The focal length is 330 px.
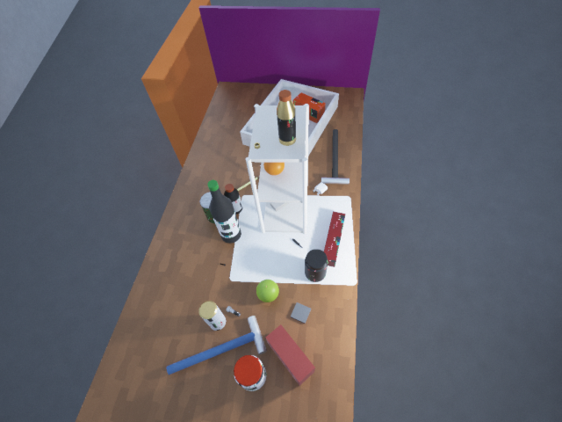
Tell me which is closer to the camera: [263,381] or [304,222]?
[263,381]

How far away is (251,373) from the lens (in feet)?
2.832

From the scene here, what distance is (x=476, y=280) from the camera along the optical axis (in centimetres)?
192.7

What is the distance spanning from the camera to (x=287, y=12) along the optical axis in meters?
1.412

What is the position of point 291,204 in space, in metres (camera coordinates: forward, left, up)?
(1.270, -0.042, 0.025)

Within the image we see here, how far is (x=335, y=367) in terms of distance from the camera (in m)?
0.956

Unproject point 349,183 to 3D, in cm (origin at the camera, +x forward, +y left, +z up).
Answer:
(130.4, -27.0, 11.0)

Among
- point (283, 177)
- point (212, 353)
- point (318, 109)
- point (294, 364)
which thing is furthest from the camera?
point (318, 109)

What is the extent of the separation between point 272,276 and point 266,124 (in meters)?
0.502

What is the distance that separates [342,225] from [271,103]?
74.9cm

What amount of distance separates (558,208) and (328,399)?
85.40 inches

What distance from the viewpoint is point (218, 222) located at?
3.581 ft

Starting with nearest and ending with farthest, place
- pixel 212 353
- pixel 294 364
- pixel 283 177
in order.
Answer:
pixel 294 364, pixel 212 353, pixel 283 177

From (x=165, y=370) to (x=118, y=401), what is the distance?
5.65 inches

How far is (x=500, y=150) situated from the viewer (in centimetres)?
246.4

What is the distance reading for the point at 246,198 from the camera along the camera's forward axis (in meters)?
1.314

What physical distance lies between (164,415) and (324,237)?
0.729 m

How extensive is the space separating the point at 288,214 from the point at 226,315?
42.1 cm

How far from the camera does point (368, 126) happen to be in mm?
2693

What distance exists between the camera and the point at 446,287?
1.914 metres

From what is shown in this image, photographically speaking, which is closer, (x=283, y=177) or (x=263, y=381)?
(x=263, y=381)

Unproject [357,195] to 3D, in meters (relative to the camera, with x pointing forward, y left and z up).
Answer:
(1.289, -0.301, 0.060)
